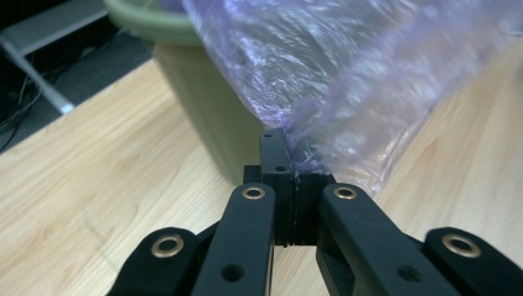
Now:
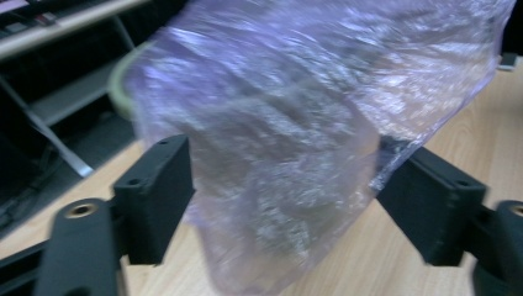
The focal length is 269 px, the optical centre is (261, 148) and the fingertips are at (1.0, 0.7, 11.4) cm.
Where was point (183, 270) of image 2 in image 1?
[178, 201]
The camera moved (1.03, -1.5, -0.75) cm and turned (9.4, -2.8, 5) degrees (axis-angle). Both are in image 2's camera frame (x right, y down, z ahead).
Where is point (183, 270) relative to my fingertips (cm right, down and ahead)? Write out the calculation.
Match in image 1: (178, 201)
Lens distortion: small, but there's too little parallax to triangulate reliably
Depth ≈ 28.8 cm
Right of the camera ≈ -8.5 cm
Down from the camera ≈ 13.2 cm
From the fingertips = (right, down, depth) − fingertips = (-8.5, 13.2, 28.8) − (1.0, 0.7, 11.4) = (-9.5, 12.5, 17.4) cm
If I closed now, would that point be between the fingertips? no
